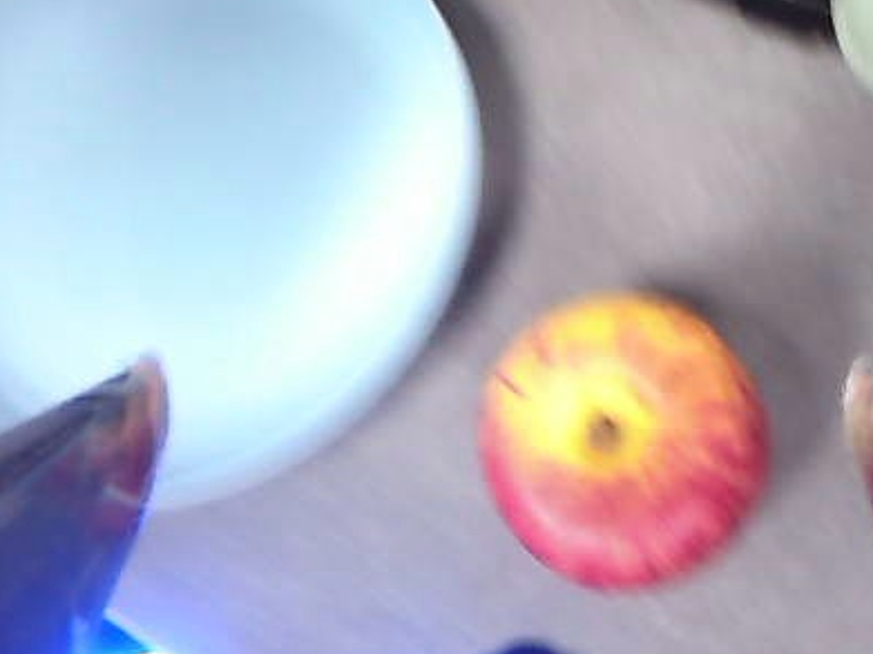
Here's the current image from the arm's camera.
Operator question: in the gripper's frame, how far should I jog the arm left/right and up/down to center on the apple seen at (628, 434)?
Right 2.6 centimeters, down 6.1 centimeters
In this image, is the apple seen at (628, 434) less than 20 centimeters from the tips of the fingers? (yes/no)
Yes
